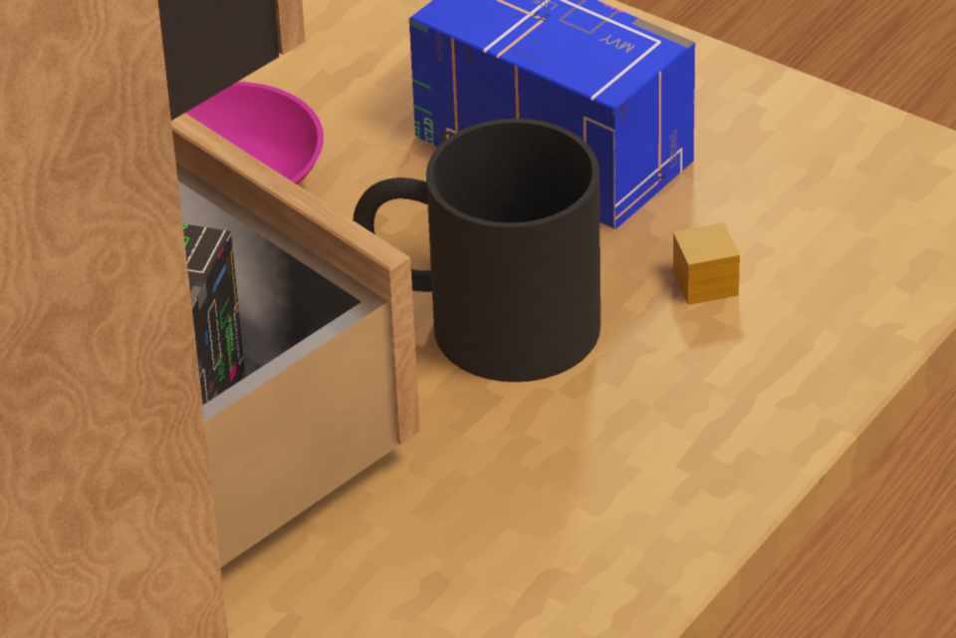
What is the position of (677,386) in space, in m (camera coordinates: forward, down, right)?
(1.598, 0.031, 0.091)

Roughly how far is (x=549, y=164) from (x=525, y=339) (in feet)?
0.275

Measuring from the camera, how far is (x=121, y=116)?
1.282 metres

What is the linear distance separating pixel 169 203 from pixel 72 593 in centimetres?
17.2

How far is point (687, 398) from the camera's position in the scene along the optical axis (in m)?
1.592

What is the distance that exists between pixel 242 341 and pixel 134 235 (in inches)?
10.91

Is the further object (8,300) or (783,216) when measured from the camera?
(783,216)

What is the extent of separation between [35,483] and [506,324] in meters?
0.304

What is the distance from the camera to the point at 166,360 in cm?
136.7

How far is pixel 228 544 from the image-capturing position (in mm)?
1494

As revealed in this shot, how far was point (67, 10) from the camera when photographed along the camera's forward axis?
123.5 cm

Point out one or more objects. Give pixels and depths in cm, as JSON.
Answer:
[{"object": "box", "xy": [562, 84], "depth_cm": 164.9}]

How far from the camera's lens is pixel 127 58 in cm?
127.0

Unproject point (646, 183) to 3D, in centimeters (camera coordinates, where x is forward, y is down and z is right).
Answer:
(168.9, -6.5, 8.1)

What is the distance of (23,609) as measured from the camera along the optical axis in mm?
1374

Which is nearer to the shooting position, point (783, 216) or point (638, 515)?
point (638, 515)

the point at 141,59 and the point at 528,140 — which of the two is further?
the point at 528,140

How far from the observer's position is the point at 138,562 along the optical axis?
1414mm
